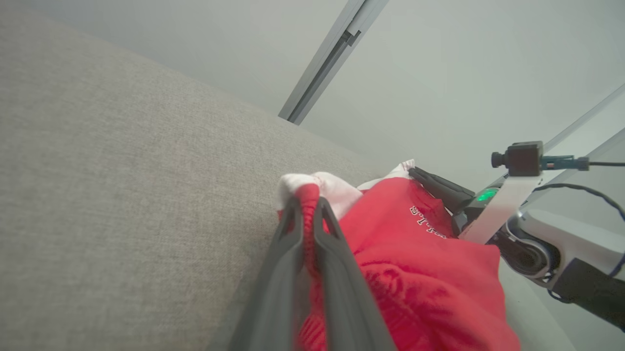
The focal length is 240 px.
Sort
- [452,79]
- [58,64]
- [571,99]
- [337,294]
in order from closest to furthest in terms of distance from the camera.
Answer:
[337,294] → [58,64] → [452,79] → [571,99]

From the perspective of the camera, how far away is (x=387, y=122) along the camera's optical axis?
69.9 cm

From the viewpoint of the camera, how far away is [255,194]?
0.16m

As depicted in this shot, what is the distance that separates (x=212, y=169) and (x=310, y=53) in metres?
0.47

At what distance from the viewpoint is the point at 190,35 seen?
1.436 ft

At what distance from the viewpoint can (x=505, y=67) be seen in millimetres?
650

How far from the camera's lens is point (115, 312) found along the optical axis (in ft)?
0.25

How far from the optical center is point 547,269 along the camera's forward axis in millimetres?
219

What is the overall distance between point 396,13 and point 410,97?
0.22 m

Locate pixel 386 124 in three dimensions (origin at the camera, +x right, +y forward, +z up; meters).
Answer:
(0.217, 0.705, 0.184)

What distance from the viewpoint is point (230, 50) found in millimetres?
473

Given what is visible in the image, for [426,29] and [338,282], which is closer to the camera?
[338,282]

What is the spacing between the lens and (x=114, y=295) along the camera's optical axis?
8.0cm

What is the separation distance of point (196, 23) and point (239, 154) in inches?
15.90

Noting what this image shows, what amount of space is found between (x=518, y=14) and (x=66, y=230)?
867 millimetres

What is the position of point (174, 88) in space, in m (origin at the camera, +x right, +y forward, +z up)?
(-0.115, 0.194, 0.081)

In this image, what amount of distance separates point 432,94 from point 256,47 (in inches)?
19.17

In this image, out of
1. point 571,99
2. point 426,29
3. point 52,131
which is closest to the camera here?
point 52,131

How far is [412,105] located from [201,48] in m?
0.55

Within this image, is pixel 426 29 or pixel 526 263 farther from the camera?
pixel 426 29

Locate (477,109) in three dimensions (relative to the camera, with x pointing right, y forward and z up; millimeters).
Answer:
(516, 740, 241)

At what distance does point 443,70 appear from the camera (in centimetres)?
61.9

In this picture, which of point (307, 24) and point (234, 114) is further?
point (307, 24)
